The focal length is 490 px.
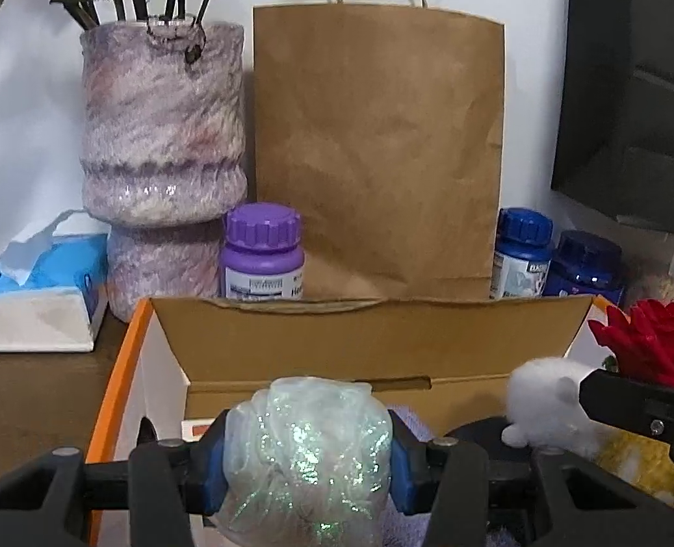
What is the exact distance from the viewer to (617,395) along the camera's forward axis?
0.458 feet

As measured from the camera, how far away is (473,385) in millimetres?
335

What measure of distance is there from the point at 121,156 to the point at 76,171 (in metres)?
0.17

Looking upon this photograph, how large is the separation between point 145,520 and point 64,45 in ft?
1.53

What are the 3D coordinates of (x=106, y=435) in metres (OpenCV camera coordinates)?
(-0.088, 0.062, 0.164)

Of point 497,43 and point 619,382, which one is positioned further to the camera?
point 497,43

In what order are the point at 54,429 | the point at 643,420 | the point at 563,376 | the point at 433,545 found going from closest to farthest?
the point at 433,545 < the point at 643,420 < the point at 563,376 < the point at 54,429

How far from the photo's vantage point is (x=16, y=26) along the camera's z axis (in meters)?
0.36

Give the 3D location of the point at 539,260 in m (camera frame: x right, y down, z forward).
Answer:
(0.181, -0.014, 0.408)

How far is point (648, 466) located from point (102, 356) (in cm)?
35.5

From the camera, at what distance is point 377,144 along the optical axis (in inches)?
14.06

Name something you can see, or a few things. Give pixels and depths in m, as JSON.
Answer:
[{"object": "tissue box", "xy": [38, 292], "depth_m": 0.303}, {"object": "white plush", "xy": [541, 395], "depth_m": 0.220}, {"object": "purple bottle", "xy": [263, 253], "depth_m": 0.335}, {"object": "brown paper bag", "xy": [379, 149], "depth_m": 0.358}, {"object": "crumpled iridescent plastic wad", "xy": [314, 434], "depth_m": 0.118}, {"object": "open orange-rimmed cardboard box", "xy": [122, 363], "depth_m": 0.207}]

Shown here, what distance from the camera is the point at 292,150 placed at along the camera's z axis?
0.37 m

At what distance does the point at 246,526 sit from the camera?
0.372ft

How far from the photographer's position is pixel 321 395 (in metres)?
0.13

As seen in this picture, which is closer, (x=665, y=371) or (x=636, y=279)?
(x=665, y=371)

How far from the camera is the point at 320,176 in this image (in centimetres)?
37.3

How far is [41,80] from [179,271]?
257 mm
